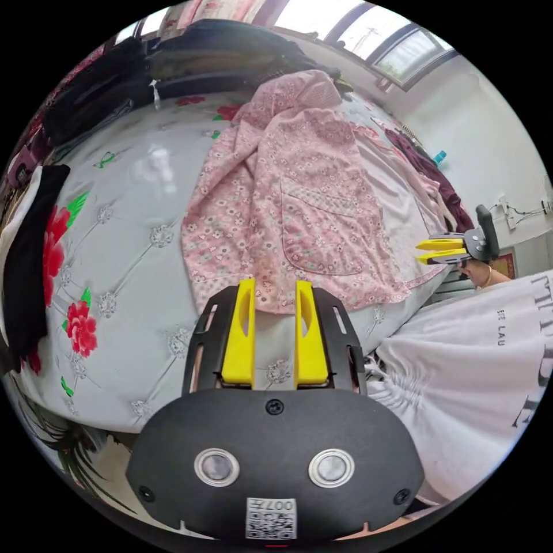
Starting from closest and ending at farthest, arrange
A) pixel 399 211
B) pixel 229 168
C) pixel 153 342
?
pixel 153 342 → pixel 229 168 → pixel 399 211

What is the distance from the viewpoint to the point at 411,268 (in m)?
0.30

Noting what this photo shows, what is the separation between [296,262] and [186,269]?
0.14 meters

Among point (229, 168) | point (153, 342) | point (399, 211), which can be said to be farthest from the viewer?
point (399, 211)

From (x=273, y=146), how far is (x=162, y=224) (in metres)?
0.23

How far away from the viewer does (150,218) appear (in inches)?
6.38

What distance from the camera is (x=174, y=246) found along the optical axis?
0.552 feet

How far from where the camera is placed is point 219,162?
198mm

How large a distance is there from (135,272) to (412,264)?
511mm

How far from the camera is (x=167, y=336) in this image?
0.484ft

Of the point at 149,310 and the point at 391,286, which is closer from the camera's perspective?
the point at 149,310

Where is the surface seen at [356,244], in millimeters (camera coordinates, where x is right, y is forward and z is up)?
(134, 254, 62)

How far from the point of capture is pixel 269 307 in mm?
181

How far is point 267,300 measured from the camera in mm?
182

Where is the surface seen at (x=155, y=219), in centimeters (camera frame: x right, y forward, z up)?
(-15.7, 16.5, 8.0)

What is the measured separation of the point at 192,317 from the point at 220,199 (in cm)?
15.6

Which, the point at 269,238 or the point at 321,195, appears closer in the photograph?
the point at 269,238

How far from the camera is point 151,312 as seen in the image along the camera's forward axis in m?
0.15

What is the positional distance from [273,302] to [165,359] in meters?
0.14

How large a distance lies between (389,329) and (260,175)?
34.4cm

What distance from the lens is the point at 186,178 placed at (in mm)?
184

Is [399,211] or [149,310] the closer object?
[149,310]

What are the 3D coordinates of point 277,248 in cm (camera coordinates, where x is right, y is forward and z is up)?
(0.0, 19.7, 4.0)
